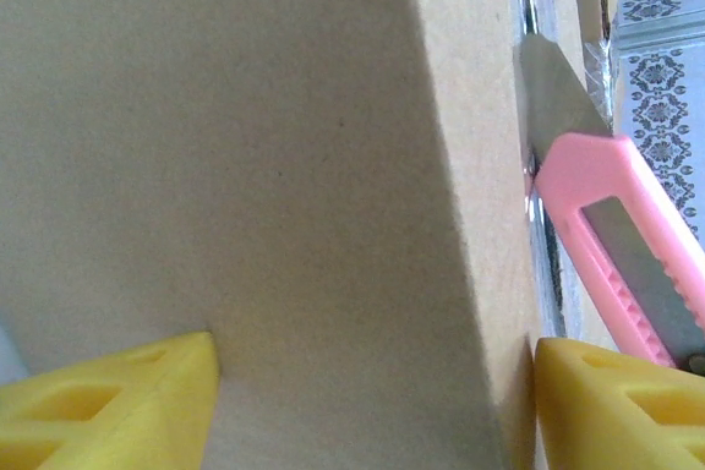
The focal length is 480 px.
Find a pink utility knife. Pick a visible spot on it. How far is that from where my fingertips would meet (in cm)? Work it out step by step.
Where the fingertips would meet: pixel (373, 358), depth ≈ 9.4 cm
Pink utility knife: pixel (666, 306), depth ≈ 10.7 cm
Forward = object depth - fingertip depth = 10.7 - 9.4 = 1.3 cm
Right of the fingertips ≈ 6.6 cm
Down from the fingertips ≈ -0.7 cm
Distance = sqrt(forward^2 + right^2 + down^2) = sqrt(1.3^2 + 6.6^2 + (-0.7)^2) = 6.8 cm
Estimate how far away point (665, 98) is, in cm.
70.8
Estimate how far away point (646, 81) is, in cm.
72.4
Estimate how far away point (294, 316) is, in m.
0.077
